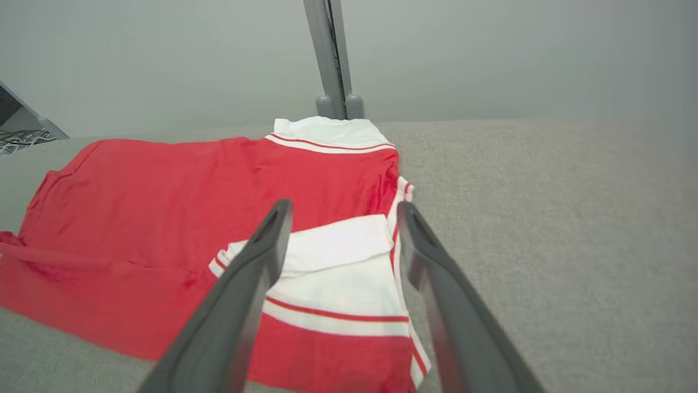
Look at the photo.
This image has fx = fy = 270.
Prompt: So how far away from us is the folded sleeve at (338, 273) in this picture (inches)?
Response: 7.7 in.

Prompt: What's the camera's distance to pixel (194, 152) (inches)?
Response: 13.1 in.

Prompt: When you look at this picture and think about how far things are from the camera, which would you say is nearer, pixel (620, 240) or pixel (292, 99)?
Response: Pixel (620, 240).

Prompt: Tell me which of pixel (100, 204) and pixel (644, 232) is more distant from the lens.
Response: Pixel (100, 204).

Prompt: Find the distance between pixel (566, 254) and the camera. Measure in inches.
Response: 7.7 in.

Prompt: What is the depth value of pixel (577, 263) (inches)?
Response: 7.5 in.

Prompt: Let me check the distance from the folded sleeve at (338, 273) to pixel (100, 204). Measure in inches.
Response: 11.4 in.

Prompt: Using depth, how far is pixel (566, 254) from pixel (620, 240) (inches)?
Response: 1.8 in.

